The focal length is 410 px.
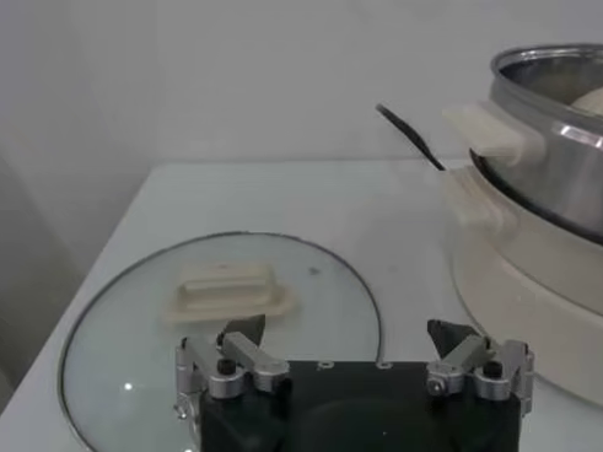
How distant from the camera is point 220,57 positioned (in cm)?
57.4

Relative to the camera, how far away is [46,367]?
345 mm

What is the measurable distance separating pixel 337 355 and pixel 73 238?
57.5 cm

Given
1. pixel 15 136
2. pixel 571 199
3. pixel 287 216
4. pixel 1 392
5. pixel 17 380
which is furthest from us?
pixel 17 380

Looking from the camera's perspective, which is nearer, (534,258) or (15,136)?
(534,258)

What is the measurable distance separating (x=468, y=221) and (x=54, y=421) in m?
0.347

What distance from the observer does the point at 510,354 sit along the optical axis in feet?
0.525

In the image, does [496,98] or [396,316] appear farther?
[396,316]

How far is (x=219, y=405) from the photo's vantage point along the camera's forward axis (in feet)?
0.467

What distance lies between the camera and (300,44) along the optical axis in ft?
1.863

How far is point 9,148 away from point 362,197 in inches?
21.17

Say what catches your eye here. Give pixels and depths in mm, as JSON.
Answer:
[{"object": "steamer", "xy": [595, 209], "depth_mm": 250}, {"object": "lid", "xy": [128, 350], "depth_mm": 355}]

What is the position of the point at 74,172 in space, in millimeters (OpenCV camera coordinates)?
(-359, -84, 659)

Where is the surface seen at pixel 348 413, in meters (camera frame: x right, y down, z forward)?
(0.015, 0.061, 0.131)

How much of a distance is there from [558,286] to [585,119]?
0.123 m

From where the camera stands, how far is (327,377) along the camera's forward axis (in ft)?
0.494

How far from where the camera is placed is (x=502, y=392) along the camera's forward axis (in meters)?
0.140

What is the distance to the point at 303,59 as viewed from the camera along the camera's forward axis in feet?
1.899
